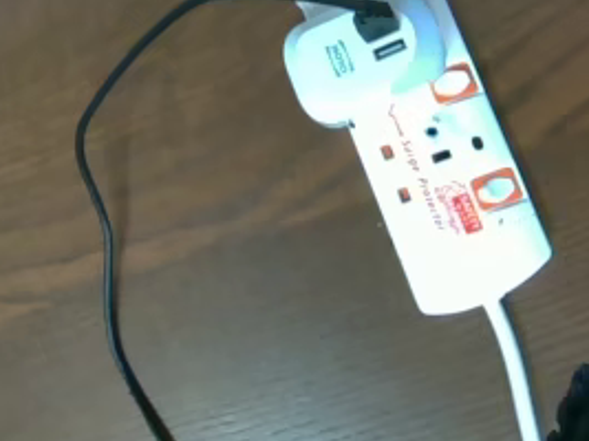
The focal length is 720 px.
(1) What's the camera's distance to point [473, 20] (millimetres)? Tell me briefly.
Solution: Point [473, 20] is at a depth of 379 millimetres.
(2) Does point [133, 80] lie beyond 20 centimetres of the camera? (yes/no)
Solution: Yes.
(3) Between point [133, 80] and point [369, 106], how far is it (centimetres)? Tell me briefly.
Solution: The direct distance between point [369, 106] and point [133, 80] works out to 14.9 centimetres.
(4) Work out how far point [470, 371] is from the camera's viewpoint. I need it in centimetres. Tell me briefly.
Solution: The range from the camera to point [470, 371] is 38.0 centimetres.
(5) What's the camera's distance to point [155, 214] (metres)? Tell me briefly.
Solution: In camera coordinates, point [155, 214] has a depth of 0.405 metres.
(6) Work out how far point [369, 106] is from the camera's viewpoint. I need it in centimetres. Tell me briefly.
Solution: Along the camera's viewing axis, point [369, 106] is 33.4 centimetres out.
